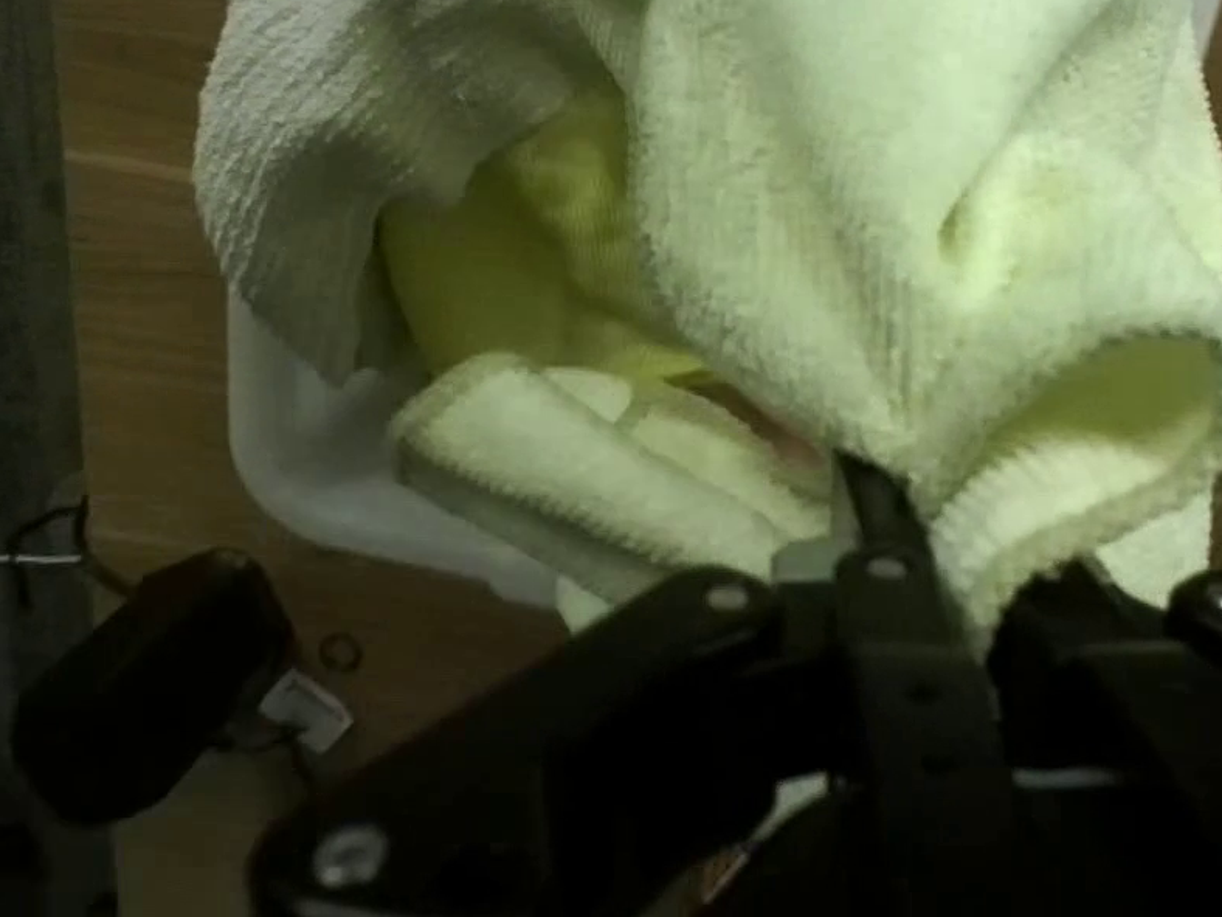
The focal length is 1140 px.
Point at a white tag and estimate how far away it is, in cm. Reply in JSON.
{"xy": [298, 705], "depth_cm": 86.7}
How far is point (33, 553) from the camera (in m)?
1.789
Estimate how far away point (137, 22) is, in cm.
70.7
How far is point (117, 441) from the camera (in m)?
0.813
